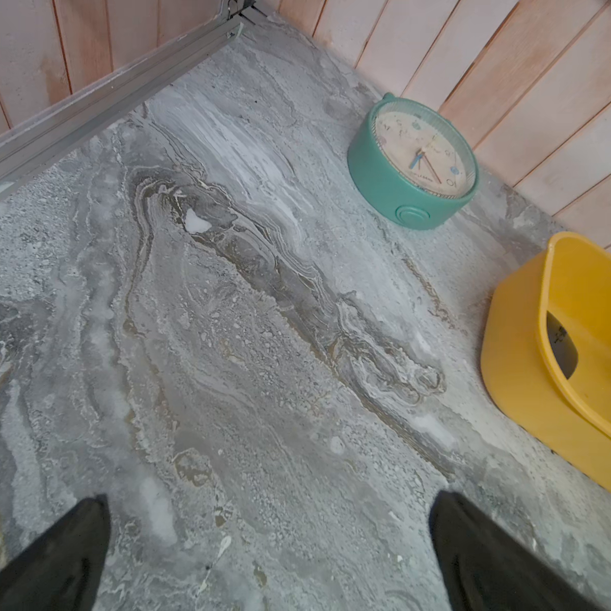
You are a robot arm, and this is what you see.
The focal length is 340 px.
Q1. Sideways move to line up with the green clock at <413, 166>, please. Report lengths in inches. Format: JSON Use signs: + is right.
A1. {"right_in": 5.1}

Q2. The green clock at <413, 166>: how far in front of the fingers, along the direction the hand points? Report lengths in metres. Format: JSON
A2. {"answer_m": 0.271}

